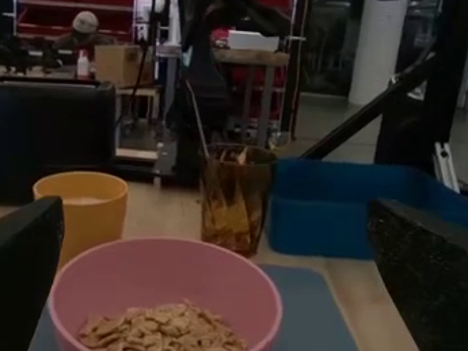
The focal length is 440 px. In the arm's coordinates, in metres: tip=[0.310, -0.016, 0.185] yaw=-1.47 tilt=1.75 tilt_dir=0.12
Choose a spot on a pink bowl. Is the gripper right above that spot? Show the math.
Pink bowl: at (149, 273)
Spot straight below the gripper: below the image
Gap right in the image ~ -0.024 m
Gap up in the image ~ 0.227 m
Image right, in the arm's axes = (cos(yaw), sin(yaw)) = (cos(-1.47), sin(-1.47)) = (0.101, -0.995)
Image up, in the arm's axes = (-sin(yaw), cos(yaw)) = (0.995, 0.101)
Move = gap right * image right + gap up * image up = -0.024 * (0.101, -0.995) + 0.227 * (0.995, 0.101) = (0.223, 0.047) m
Goal = tip + move = (0.310, -0.016) + (0.223, 0.047) = (0.533, 0.031) m
Length of the move = sqrt(0.223**2 + 0.047**2) = 0.228 m
Lined up (within 0.02 m)? 0.228 >= 0.02, so no
